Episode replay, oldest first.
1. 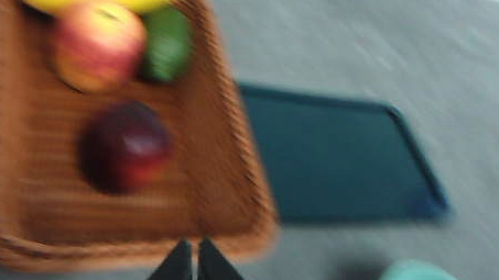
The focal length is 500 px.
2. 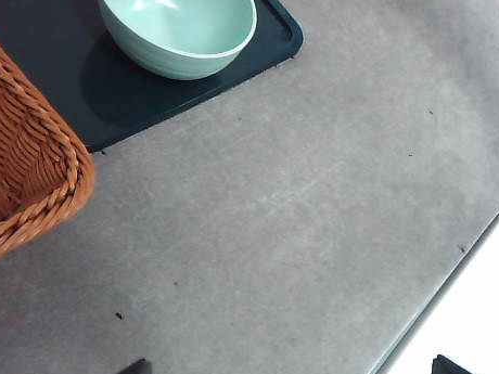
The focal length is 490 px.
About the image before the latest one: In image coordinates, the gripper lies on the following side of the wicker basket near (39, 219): right.
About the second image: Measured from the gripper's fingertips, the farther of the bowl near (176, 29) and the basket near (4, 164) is the bowl.
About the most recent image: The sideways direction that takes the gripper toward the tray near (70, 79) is left.
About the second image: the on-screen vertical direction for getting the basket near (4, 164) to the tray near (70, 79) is up
